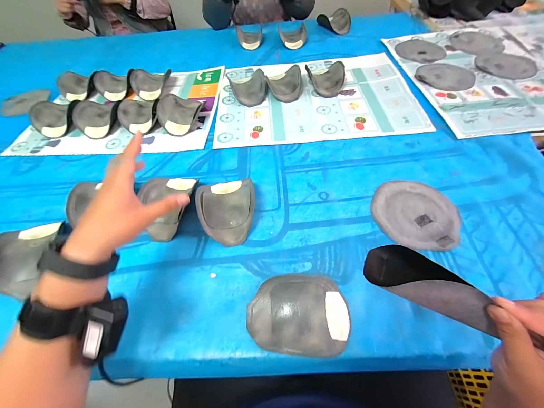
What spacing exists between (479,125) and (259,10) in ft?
3.418

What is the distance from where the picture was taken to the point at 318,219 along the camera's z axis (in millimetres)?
440

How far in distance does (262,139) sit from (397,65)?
54.4 cm

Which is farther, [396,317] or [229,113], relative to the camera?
[229,113]

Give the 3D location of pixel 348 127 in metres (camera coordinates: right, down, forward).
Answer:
(0.195, -0.195, 0.587)

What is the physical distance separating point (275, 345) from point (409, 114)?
621 millimetres

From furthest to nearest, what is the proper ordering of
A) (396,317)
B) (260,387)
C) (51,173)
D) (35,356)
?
(51,173) → (260,387) → (396,317) → (35,356)

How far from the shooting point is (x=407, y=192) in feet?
1.516

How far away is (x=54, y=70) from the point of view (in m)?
0.912

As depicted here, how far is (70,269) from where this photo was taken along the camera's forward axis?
9.27 inches

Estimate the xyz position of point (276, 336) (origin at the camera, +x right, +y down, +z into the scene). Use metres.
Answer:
(0.006, 0.183, 0.320)

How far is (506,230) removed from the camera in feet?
1.343

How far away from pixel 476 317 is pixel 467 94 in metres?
0.665

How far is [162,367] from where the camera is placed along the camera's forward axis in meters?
0.325

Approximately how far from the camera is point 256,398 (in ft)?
1.433

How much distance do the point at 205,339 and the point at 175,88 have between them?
75.8cm

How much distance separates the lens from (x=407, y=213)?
0.437 meters

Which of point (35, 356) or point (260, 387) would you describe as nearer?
point (35, 356)

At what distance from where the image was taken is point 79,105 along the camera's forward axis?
63.9 cm

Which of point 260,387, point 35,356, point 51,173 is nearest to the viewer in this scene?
point 35,356

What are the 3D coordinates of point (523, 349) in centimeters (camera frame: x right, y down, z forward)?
(21.7, 12.6, 19.9)

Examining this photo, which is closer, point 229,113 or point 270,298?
point 270,298

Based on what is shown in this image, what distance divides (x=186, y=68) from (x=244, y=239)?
74.9 cm
